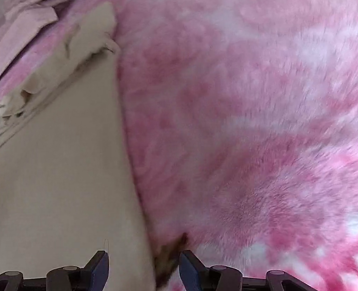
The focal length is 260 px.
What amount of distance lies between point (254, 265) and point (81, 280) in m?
0.110

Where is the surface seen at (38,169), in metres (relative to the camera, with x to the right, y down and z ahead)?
(-0.178, 0.027, 0.302)

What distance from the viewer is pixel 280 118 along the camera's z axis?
0.190 meters

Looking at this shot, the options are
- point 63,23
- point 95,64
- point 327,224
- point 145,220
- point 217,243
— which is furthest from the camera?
point 63,23

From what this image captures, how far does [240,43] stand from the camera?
0.245 meters

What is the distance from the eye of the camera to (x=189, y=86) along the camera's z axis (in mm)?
250

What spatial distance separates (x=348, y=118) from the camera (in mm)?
163

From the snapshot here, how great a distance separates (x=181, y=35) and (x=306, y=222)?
24.2 cm

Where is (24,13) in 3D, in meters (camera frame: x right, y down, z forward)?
(-0.387, -0.385, 0.564)

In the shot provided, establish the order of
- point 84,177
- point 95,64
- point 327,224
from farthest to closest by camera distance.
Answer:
point 95,64, point 84,177, point 327,224

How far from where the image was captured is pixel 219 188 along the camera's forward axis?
0.189 metres

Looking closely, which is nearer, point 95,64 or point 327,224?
point 327,224

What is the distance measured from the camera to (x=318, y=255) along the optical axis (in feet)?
0.443

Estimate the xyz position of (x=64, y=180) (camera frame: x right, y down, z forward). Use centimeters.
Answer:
(-12.4, 3.6, 26.7)

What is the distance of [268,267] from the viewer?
0.478 feet

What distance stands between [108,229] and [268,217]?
13.2 centimetres

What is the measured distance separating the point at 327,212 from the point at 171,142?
0.139 meters

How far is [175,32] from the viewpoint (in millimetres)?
305

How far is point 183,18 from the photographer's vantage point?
314 millimetres

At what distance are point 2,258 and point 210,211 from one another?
279 mm

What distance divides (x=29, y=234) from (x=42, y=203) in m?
0.042

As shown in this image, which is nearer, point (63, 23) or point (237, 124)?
point (237, 124)

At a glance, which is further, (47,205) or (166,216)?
(47,205)
